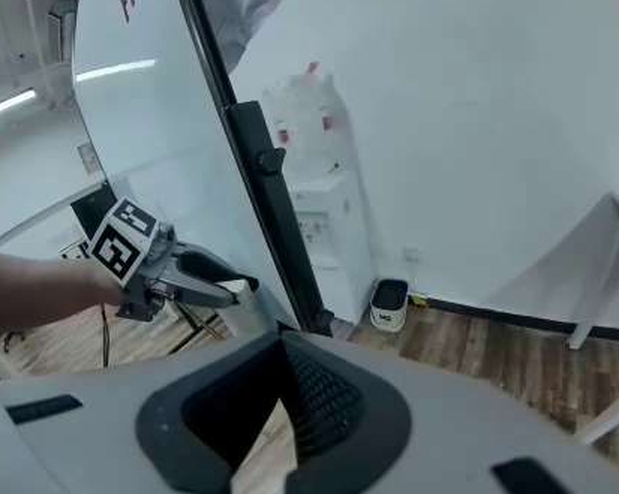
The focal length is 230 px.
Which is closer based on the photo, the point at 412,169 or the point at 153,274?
the point at 153,274

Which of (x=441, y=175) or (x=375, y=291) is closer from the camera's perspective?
(x=441, y=175)

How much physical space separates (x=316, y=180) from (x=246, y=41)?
35.67 inches

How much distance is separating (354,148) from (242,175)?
3.110ft

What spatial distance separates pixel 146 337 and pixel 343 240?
71.22 inches

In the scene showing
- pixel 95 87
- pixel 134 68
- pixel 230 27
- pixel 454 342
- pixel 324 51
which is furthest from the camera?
pixel 454 342

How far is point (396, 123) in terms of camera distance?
0.86 metres

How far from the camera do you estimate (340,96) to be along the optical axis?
0.90 metres

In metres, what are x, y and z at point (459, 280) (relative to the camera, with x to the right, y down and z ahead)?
(0.781, 0.184, 1.095)

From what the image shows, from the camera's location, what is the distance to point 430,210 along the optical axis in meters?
1.00

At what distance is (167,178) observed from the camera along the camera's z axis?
1.160ft

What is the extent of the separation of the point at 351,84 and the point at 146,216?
0.99 m

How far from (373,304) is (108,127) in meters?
1.37

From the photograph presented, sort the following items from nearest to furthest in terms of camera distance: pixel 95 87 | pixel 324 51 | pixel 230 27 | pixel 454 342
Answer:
pixel 230 27 < pixel 95 87 < pixel 324 51 < pixel 454 342

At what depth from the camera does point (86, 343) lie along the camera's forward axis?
5.159 feet

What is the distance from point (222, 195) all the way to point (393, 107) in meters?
0.89

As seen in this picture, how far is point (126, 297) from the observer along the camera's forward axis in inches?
8.98

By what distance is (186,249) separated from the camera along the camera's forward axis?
0.30m

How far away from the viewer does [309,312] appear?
283 mm

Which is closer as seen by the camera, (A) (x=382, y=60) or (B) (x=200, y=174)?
(B) (x=200, y=174)

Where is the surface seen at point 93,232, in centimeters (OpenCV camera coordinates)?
(-204.7, -9.5, 158.7)

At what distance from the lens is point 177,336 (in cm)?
154.2

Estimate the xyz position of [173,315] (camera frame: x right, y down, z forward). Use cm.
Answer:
(-112.6, 59.9, 166.5)
